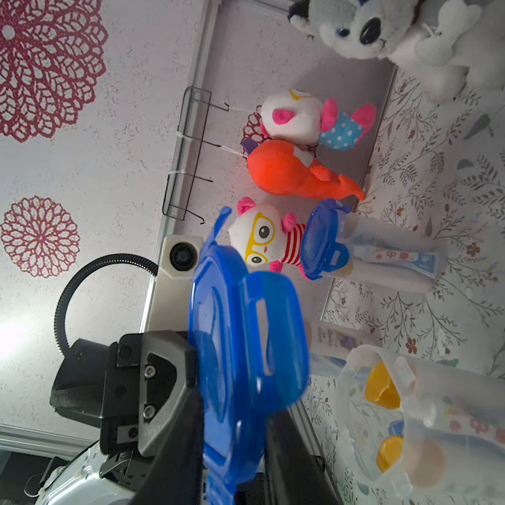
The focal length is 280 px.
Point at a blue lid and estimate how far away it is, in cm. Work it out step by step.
Position in the image: (324, 255)
Edge pixels: (324, 271), (325, 199)
Span in pixels = sqrt((325 - 324)^2 + (271 - 199)^2) = 72 px
True span: about 7.8 cm
Depth = focal length * true span / span in pixels = 280 * 7.8 / 72 = 30.3 cm
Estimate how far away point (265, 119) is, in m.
0.523
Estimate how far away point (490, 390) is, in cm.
21.2
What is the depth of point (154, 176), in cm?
61.8
